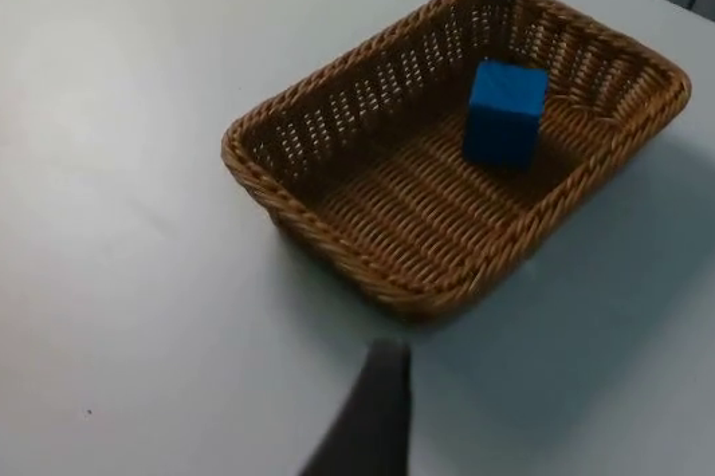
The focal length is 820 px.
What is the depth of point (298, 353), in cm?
48.4
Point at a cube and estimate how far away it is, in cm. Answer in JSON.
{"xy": [506, 111], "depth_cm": 54.0}
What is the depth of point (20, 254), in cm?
52.5
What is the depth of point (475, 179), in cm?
57.2
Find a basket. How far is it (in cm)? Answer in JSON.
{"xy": [346, 67], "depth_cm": 56.5}
